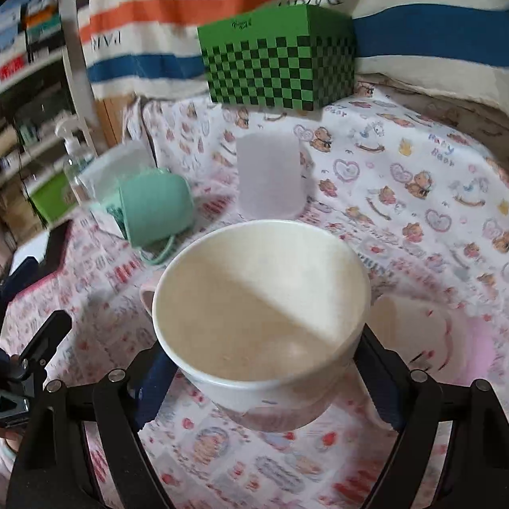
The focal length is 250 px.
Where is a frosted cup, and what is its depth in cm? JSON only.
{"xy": [271, 183], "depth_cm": 30.8}
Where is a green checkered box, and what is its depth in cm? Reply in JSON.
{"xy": [273, 56], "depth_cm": 20.8}
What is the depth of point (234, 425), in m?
0.169
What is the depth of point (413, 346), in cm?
13.2
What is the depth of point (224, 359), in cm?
12.5
